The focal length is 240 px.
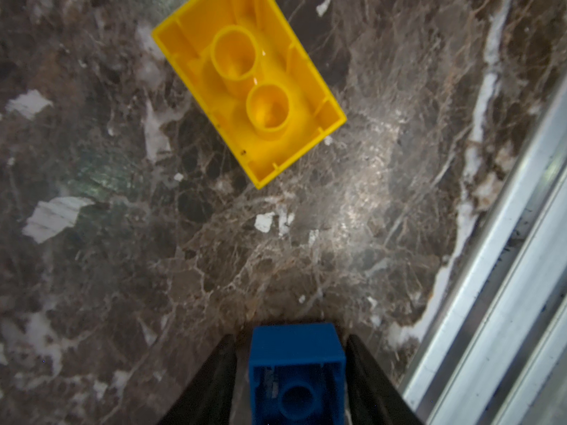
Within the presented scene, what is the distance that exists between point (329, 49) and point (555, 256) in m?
0.12

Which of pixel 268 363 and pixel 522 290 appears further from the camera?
pixel 522 290

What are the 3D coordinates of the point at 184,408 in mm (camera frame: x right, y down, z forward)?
(-25, 47, 62)

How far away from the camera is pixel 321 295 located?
0.326ft

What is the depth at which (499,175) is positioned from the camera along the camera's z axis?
0.09 meters

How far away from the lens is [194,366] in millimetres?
102

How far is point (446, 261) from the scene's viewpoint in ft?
0.32

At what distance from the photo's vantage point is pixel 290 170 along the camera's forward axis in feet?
0.30

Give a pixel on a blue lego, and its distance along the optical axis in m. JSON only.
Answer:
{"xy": [296, 353], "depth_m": 0.080}

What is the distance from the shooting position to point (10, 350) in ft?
0.33

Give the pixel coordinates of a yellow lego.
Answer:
[248,92]

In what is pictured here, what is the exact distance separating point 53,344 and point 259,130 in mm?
117

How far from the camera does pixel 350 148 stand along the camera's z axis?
9.2cm

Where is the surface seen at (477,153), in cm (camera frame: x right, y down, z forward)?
(7.7, -2.2, 9.3)

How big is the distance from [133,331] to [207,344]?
30 mm

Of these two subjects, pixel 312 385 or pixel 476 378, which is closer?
pixel 312 385

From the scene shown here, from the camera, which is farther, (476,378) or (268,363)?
(476,378)

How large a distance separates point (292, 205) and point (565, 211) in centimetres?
11.3

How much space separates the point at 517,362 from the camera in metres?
0.10
